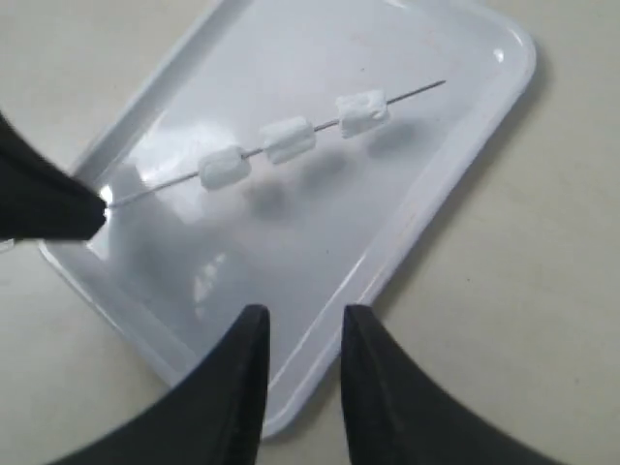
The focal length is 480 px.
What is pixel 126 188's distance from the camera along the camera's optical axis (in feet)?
0.95

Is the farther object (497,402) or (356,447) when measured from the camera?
(497,402)

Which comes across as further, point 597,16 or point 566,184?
point 597,16

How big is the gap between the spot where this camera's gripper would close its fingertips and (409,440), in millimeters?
58

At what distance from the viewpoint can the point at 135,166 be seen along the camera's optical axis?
29.4 centimetres

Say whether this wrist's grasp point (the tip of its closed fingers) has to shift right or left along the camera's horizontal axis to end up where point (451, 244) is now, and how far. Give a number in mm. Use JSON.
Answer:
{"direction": "right", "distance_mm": 73}

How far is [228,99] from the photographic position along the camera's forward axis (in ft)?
0.97

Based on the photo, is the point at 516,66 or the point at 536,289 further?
the point at 516,66

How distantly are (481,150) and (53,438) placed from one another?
273 millimetres

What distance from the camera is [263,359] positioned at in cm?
10.3

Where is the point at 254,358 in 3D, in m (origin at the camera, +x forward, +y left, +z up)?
(0.091, 0.010, -0.028)

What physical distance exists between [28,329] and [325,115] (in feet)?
0.69

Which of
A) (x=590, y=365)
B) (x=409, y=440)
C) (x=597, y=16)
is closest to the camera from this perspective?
(x=409, y=440)

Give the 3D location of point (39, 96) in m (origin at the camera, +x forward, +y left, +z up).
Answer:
(0.331, 0.185, 0.079)

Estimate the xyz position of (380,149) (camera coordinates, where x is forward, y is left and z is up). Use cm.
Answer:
(26.2, -3.9, 3.4)

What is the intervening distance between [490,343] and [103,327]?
0.20 m

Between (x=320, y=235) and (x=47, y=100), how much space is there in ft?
0.71

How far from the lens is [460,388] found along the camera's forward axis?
0.22 m

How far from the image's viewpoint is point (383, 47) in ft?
0.93

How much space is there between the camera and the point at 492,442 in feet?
0.21

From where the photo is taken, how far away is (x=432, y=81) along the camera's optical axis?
0.27 meters

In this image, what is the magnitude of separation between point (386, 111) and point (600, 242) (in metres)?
0.12

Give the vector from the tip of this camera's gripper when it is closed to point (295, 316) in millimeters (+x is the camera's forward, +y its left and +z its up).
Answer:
(123, 6, -21)

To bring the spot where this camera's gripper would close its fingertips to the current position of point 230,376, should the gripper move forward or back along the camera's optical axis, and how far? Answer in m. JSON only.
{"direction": "back", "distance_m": 0.037}

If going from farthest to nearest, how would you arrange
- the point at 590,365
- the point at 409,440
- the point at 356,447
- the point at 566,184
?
the point at 566,184 > the point at 590,365 > the point at 356,447 > the point at 409,440

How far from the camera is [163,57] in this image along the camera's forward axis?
0.32 m

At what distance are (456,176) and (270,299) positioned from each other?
0.375 ft
